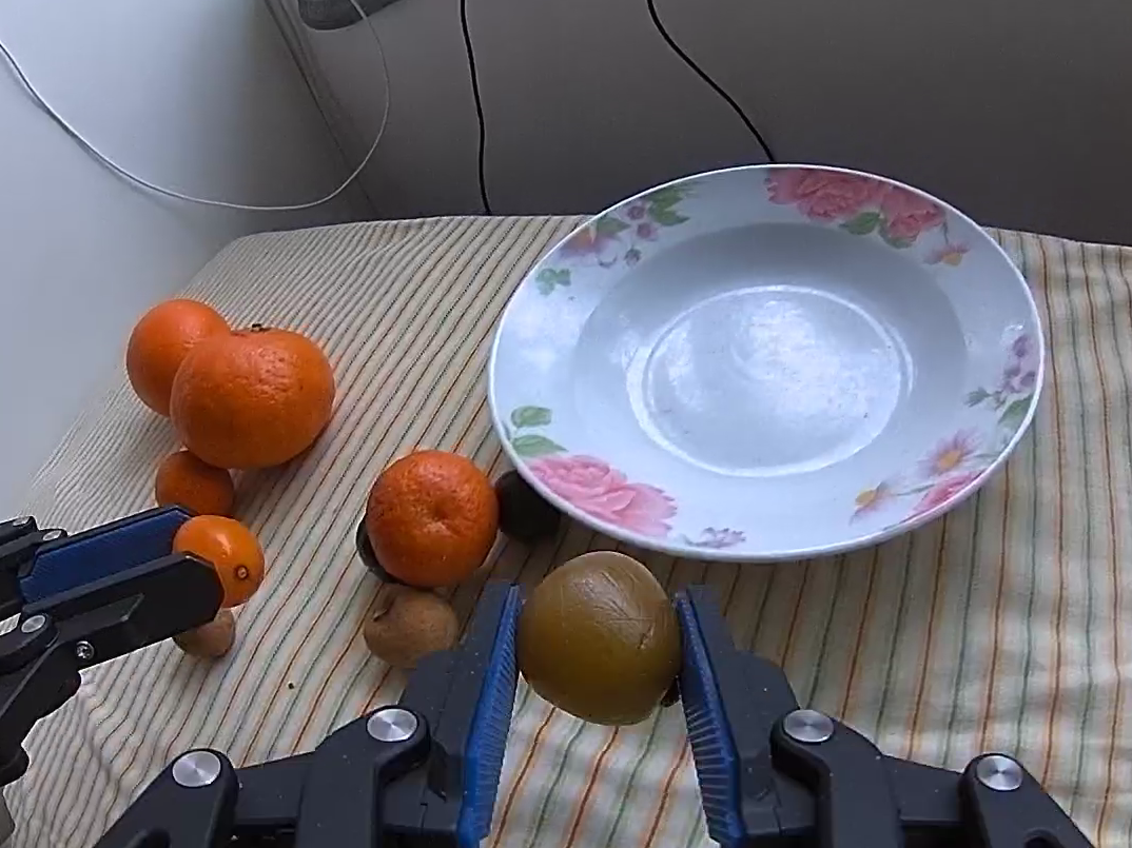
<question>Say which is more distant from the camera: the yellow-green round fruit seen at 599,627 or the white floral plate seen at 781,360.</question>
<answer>white floral plate</answer>
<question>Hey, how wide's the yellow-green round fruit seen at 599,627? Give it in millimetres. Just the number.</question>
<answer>29</answer>
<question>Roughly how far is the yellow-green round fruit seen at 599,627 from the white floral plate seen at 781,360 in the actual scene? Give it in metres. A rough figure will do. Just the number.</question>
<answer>0.14</answer>
